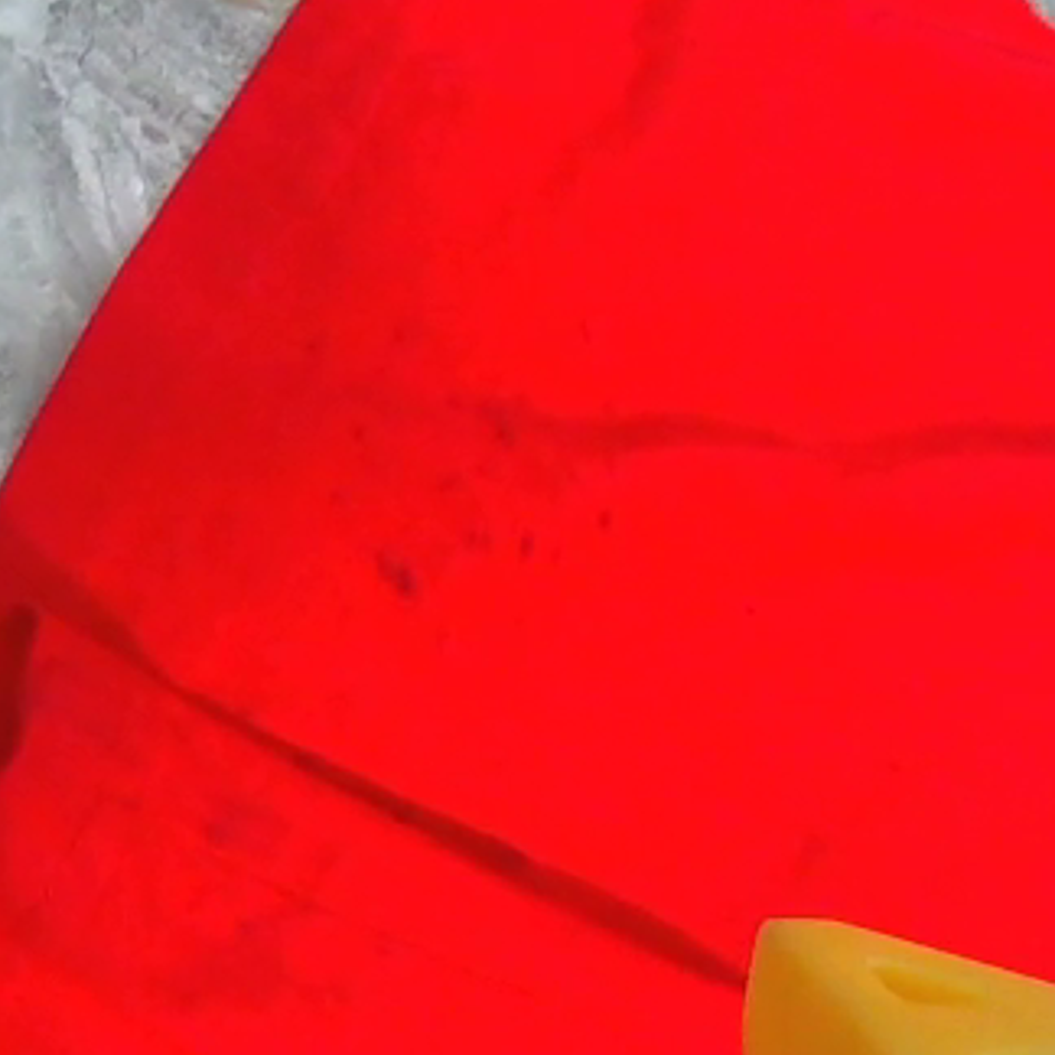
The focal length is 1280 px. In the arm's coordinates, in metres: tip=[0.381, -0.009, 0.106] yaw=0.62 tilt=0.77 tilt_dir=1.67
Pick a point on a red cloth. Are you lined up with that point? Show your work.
Red cloth: at (698, 447)
Spot straight below the gripper: (78, 893)
Offset right in the image ≈ 0.106 m
Offset up in the image ≈ 0.072 m
Image right, in the arm's axes = (cos(yaw), sin(yaw)) = (cos(0.62), sin(0.62)) = (0.814, 0.581)
Image up, in the arm's axes = (-sin(yaw), cos(yaw)) = (-0.581, 0.814)
Move = offset right × image right + offset up × image up = 0.106 × (0.814, 0.581) + 0.072 × (-0.581, 0.814) = (0.044, 0.120) m
Goal = tip + move = (0.381, -0.009) + (0.044, 0.120) = (0.425, 0.111) m
Length of the move = √(0.044² + 0.120²) = 0.128 m
Lined up (within 0.02 m)? 0.128 ≥ 0.02, so no
